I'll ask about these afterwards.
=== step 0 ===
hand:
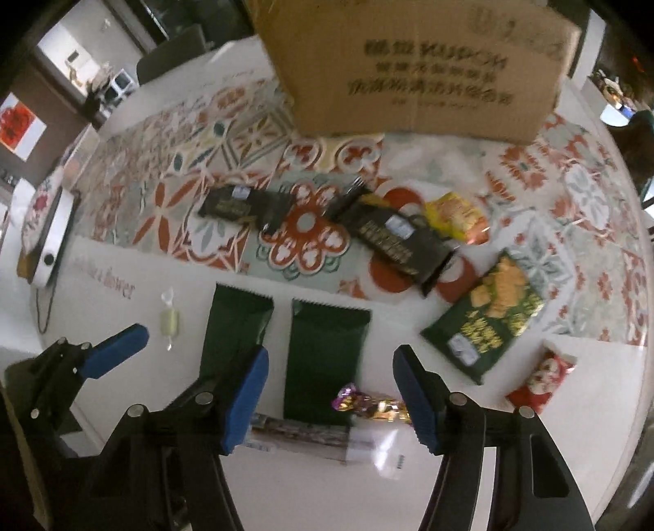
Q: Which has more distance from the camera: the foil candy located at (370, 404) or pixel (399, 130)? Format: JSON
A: {"answer": "pixel (399, 130)"}
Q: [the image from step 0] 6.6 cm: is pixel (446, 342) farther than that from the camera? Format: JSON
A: {"answer": true}
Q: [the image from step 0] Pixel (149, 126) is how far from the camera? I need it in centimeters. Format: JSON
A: {"answer_cm": 32.7}
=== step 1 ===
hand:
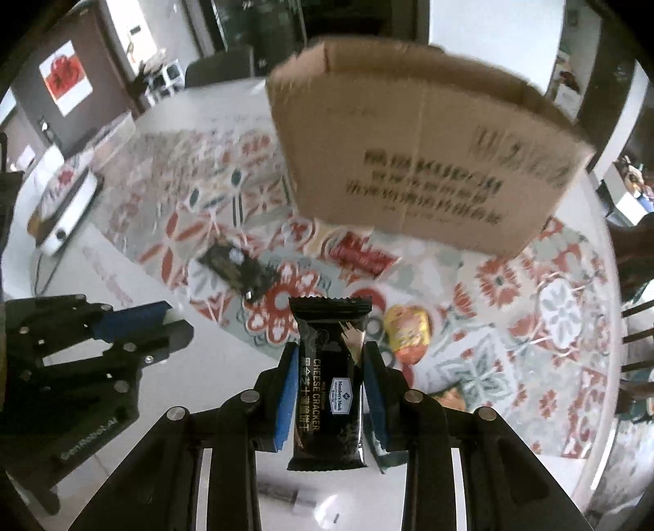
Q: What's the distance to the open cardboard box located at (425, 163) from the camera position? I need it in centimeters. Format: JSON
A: {"answer_cm": 15.1}
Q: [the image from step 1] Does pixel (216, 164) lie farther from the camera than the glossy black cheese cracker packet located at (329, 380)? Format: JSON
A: {"answer": true}
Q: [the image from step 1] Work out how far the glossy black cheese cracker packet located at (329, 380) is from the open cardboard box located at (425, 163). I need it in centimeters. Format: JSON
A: {"answer_cm": 14.8}
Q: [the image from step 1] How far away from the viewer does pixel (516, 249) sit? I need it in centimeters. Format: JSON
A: {"answer_cm": 19.3}
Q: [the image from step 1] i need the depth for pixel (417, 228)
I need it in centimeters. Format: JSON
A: {"answer_cm": 21.9}
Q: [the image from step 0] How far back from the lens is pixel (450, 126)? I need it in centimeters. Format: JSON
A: {"answer_cm": 17.0}
